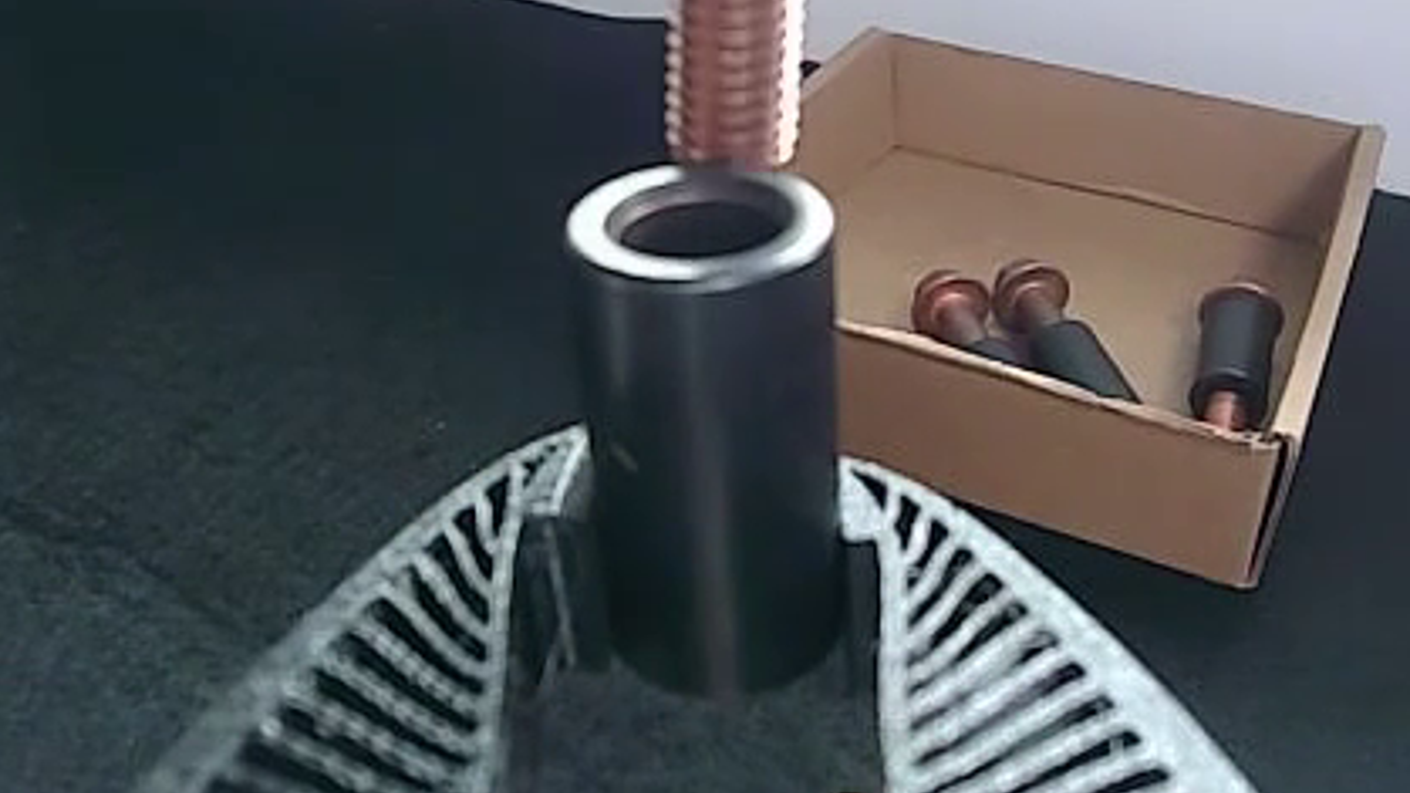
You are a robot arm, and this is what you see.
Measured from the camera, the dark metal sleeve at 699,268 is 4 in away.
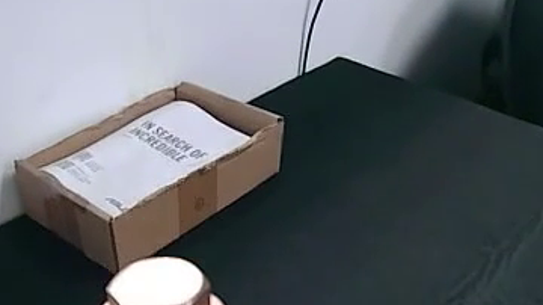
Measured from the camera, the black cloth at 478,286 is 19 in away.
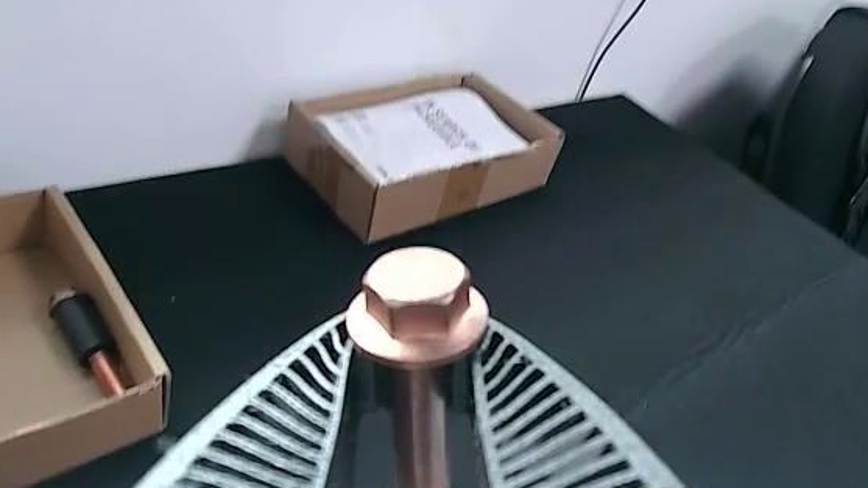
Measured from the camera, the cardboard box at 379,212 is 18 in away.
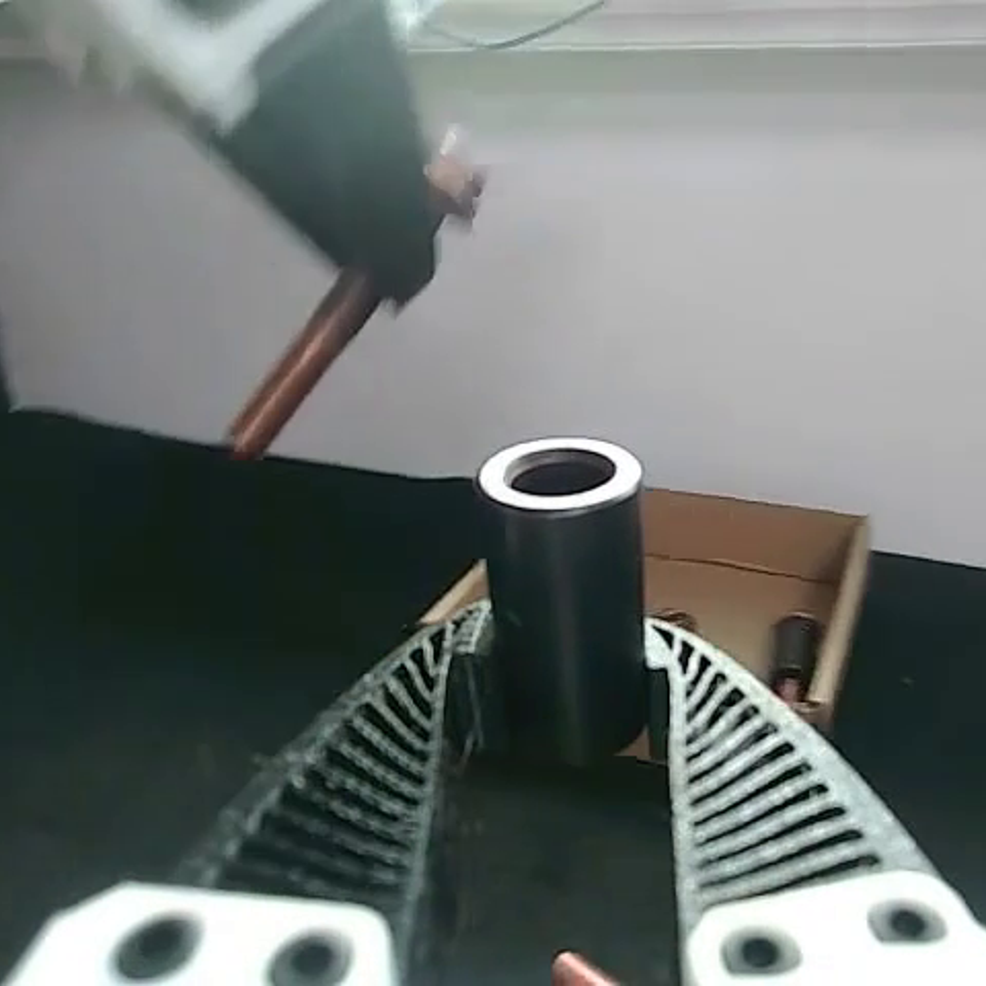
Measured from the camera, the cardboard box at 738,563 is 19 in away.
